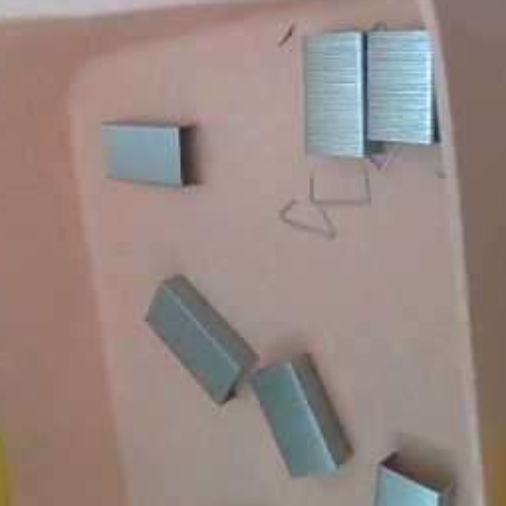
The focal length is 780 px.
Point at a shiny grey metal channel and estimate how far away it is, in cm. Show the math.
Pixel: (183, 318)
Opposite edges: (158, 288), (238, 381)
Apparent size = sqrt((238 - 158)^2 + (381 - 288)^2) = 123 px
True size ≈ 2.6 cm
Distance = focal length * true size / apparent size = 780 * 2.6 / 123 = 16.5 cm
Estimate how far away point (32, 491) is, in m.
0.170
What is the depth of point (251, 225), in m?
0.153
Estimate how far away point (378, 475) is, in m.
0.138
